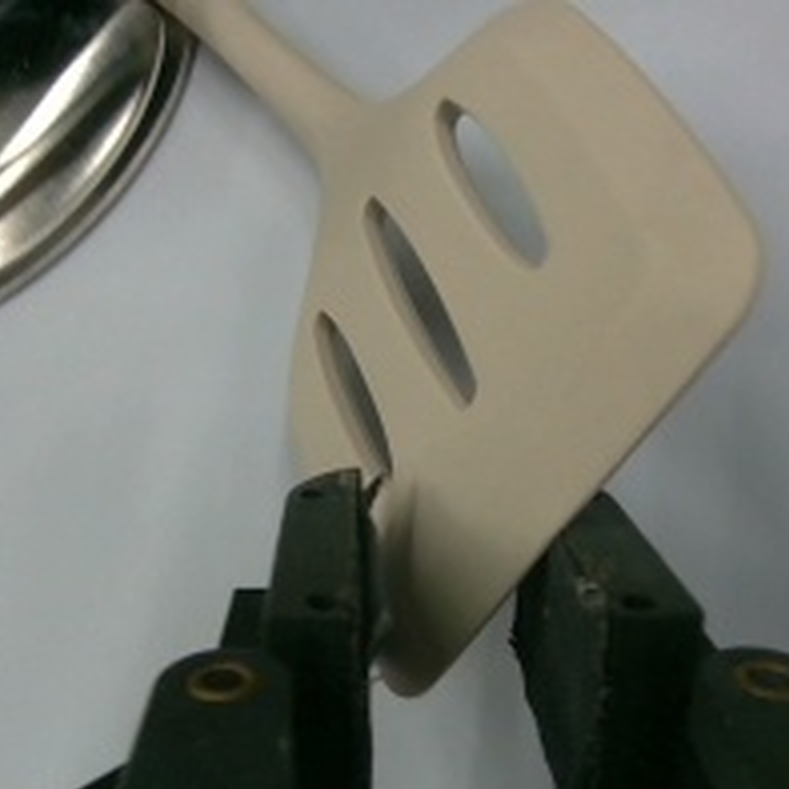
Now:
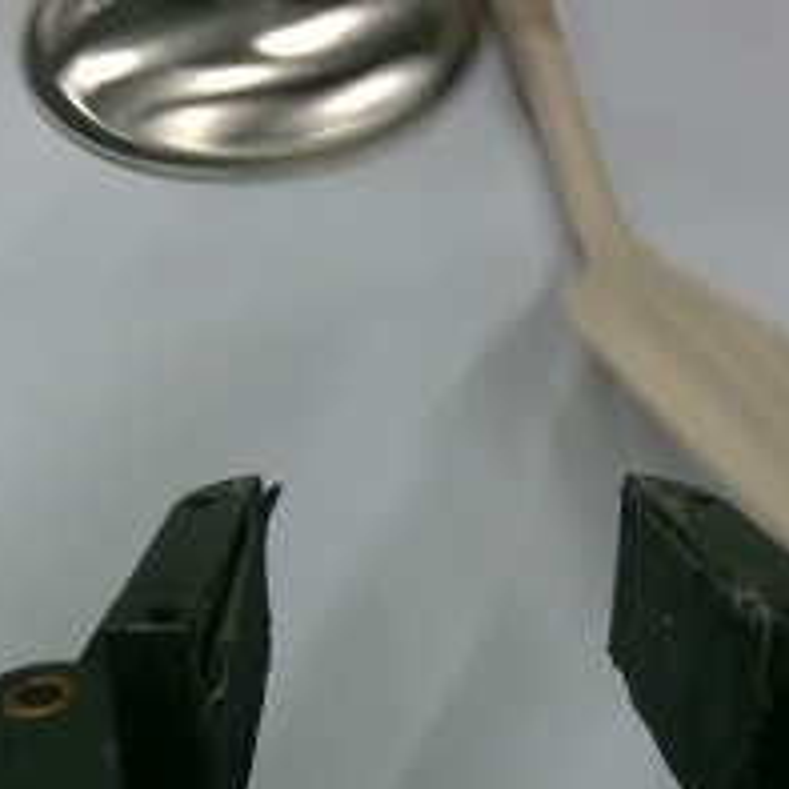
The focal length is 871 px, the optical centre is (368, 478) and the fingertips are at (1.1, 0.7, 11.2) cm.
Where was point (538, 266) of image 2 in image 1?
[303, 249]
